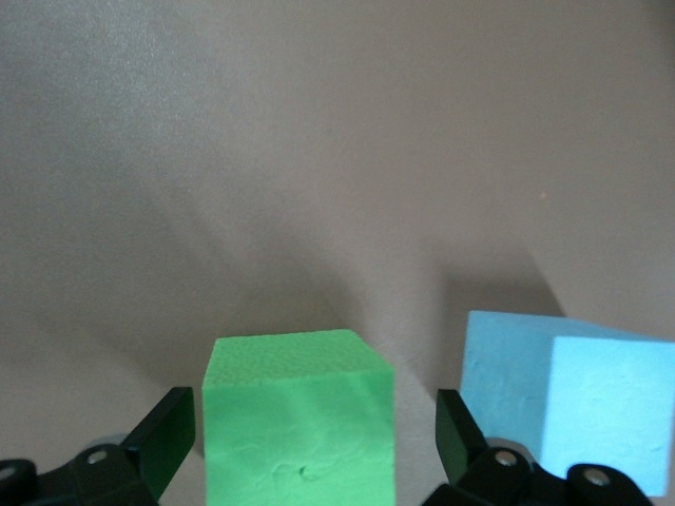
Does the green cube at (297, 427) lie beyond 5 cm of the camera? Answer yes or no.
Yes.
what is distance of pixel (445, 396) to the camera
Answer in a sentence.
The camera is 14.2 cm from pixel (445, 396).
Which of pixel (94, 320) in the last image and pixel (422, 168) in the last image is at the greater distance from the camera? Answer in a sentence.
Pixel (422, 168) in the last image sits farther back.
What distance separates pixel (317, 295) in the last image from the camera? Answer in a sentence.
Pixel (317, 295) in the last image sits about 18.7 cm away.
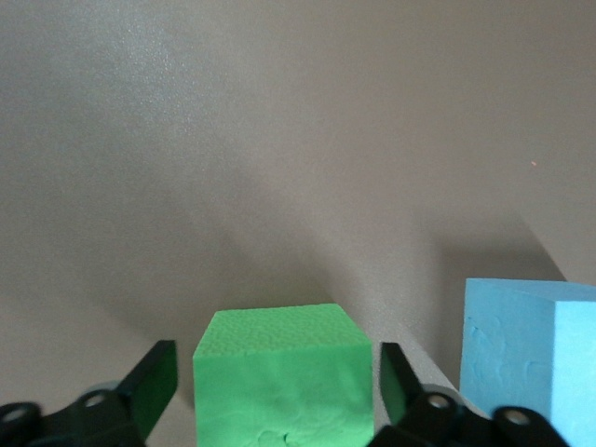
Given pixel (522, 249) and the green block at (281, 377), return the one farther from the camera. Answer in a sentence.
Pixel (522, 249) is deeper.
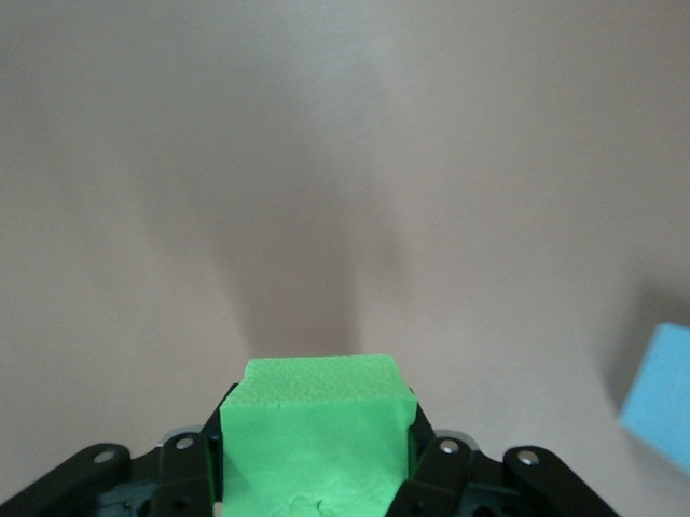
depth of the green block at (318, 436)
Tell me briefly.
13.2 cm from the camera.
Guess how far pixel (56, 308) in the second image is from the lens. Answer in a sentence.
The camera is 16.7 cm from pixel (56, 308) in the second image.
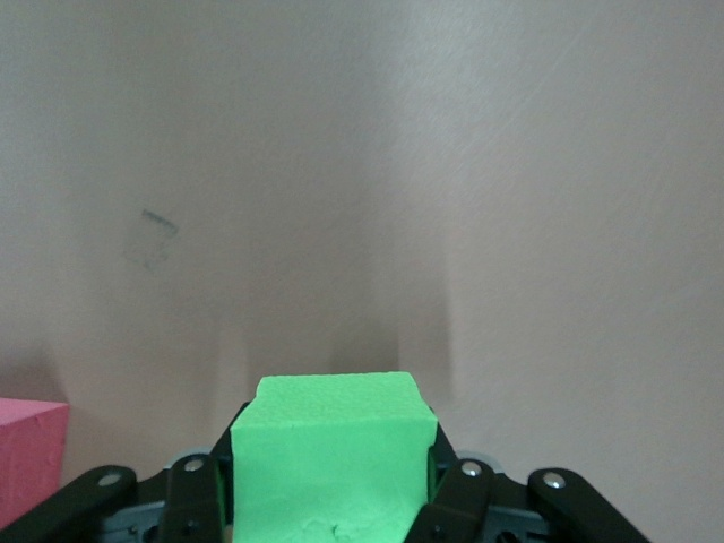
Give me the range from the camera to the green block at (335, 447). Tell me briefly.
Approximately 13.2 cm.
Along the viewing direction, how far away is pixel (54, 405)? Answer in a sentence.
It's roughly 19.5 cm from the lens.
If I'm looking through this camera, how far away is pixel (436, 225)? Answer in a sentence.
That's 20.2 cm.
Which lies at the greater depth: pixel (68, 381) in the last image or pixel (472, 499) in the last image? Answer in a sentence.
Pixel (68, 381) in the last image is further away.
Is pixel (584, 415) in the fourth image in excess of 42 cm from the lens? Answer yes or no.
No.
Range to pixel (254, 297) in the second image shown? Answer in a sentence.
The depth is 17.8 cm.
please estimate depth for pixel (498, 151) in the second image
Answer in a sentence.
I'd say 19.1 cm.
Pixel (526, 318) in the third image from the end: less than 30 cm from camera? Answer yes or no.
Yes.
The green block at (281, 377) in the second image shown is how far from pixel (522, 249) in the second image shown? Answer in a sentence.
I'd say 15.2 cm.
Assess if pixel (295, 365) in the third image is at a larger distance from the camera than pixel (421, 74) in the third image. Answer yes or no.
No.
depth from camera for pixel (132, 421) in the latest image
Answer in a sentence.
That's 19.8 cm.
